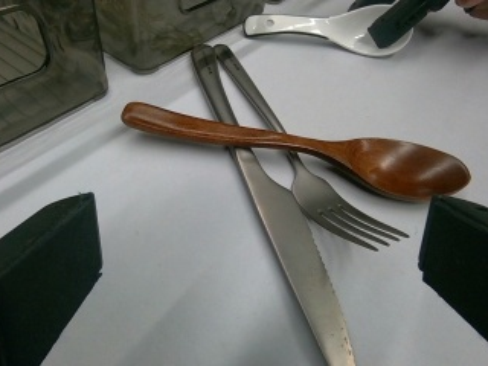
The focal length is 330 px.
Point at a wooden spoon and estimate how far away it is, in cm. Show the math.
Pixel: (410, 171)
Edge pixels: (129, 102), (464, 186)
Apparent span = sqrt((464 - 129)**2 + (186 - 102)**2) = 345 px
Physical span ~ 17.9 cm
Distance from the camera = focal length * physical span / apparent span = 330 * 17.9 / 345 = 17.1 cm
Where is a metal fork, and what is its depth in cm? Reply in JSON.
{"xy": [325, 206], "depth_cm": 16.3}
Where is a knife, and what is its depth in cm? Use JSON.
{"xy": [285, 221], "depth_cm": 15.5}
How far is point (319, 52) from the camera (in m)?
0.270
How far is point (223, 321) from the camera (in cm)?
12.8
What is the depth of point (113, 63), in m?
0.227
